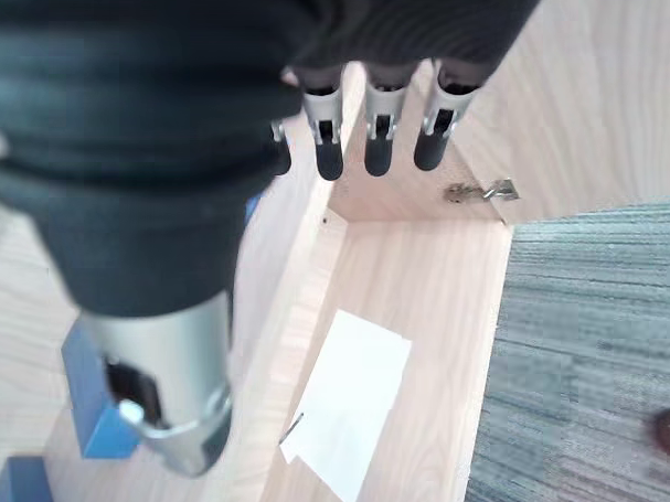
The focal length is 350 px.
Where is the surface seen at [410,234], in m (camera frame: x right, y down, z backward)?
(0.114, -0.025, -0.542)

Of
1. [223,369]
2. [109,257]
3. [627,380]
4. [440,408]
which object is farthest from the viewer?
[627,380]

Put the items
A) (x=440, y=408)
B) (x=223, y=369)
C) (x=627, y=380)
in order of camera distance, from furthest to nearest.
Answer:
1. (x=627, y=380)
2. (x=440, y=408)
3. (x=223, y=369)

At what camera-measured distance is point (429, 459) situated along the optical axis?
386 millimetres

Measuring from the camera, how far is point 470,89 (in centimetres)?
11.4

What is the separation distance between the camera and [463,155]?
37.2cm

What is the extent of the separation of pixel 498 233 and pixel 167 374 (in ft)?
1.552

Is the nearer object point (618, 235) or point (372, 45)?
point (372, 45)

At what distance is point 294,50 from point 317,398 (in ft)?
1.677

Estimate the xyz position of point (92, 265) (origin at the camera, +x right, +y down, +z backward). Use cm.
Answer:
(-3.7, 0.2, -5.1)

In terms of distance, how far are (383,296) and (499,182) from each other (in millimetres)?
216

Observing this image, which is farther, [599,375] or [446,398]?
[599,375]

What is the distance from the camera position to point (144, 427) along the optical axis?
0.068 meters

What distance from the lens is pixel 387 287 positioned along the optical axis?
1.711 ft

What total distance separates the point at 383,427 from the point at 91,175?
1.497 ft

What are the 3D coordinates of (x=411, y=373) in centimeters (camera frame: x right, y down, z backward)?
(9.6, 15.6, -44.3)

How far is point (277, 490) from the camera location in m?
0.472

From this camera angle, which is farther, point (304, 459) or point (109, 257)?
point (304, 459)

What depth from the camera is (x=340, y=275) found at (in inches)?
22.93

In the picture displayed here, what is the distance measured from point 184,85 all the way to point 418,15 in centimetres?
4.3

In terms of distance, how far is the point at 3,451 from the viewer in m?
0.355

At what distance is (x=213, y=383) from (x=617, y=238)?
124.2 cm

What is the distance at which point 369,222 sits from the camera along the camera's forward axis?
595 mm
